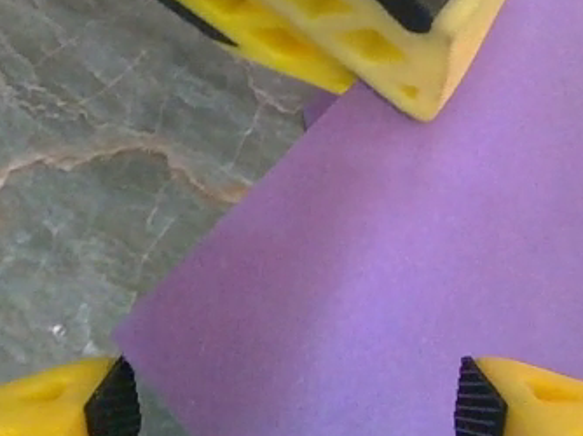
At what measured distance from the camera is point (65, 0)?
162 millimetres

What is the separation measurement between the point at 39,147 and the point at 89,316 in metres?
0.038

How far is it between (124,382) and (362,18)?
5.8 centimetres

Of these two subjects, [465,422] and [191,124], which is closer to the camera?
[465,422]

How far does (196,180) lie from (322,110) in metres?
0.042

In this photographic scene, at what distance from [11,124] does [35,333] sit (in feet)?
0.149

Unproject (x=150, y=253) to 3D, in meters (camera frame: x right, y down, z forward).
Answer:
(-0.029, 0.007, 0.145)

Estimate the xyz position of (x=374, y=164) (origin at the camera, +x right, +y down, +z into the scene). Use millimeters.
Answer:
(15, -10, 120)

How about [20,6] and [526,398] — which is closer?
[526,398]

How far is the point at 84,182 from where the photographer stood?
146 mm

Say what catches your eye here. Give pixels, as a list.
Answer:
- paper (430, 246)

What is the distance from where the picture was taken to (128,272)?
0.142m

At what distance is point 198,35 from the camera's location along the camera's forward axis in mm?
172

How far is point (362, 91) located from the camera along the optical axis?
11.8 cm

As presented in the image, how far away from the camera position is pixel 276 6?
0.322 ft

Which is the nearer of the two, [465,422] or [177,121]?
[465,422]

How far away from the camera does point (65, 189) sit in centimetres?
14.4

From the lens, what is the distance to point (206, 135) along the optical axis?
161 mm
